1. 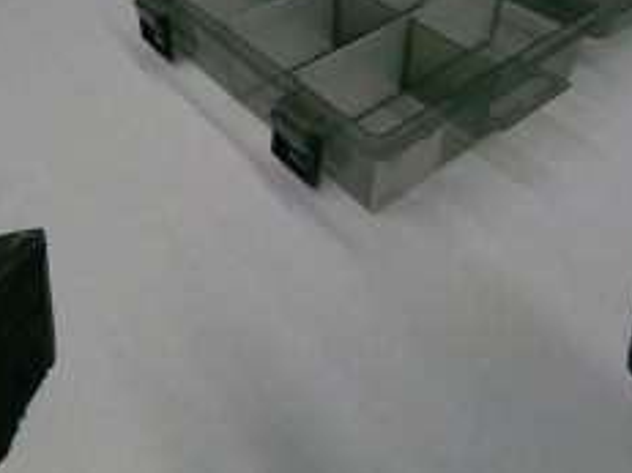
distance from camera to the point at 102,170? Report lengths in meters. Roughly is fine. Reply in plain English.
The z-distance from the camera to the point at 102,170 is 0.26 metres.

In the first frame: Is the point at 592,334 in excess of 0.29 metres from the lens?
No.

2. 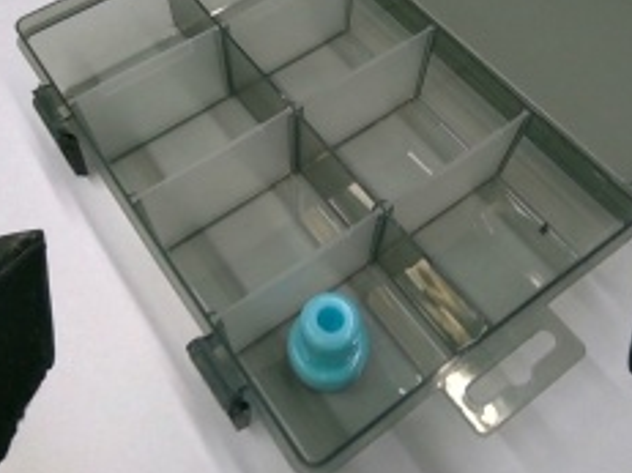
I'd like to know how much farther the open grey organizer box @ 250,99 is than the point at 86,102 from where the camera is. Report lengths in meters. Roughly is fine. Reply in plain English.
The distance from the camera to the open grey organizer box @ 250,99 minus the distance to the point at 86,102 comes out to 0.03 metres.

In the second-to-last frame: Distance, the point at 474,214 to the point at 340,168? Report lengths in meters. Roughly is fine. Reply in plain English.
The point at 474,214 and the point at 340,168 are 0.06 metres apart.

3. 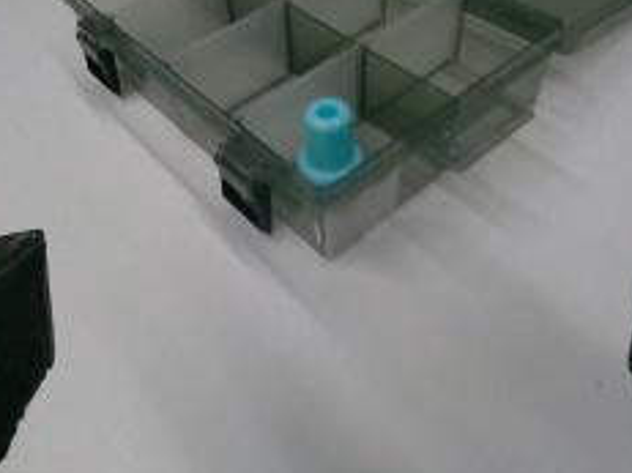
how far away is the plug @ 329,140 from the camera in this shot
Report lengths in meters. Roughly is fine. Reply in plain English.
From the viewpoint of this photo, the plug @ 329,140 is 0.21 metres away.

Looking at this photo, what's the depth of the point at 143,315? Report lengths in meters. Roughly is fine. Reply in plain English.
Measured from the camera, the point at 143,315 is 0.21 metres away.

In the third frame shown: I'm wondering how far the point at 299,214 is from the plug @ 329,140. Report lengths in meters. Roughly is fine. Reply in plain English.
Between the plug @ 329,140 and the point at 299,214, the distance is 0.03 metres.

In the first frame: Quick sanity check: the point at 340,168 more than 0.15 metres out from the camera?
Yes.

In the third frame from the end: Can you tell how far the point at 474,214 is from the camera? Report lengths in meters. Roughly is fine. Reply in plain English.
The estimated depth of the point at 474,214 from the camera is 0.24 metres.

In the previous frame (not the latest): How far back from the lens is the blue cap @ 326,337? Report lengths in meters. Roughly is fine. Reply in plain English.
The camera is separated from the blue cap @ 326,337 by 0.17 metres.

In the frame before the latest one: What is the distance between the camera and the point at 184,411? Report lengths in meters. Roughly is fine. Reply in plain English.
Relative to the camera, the point at 184,411 sits at a depth of 0.20 metres.

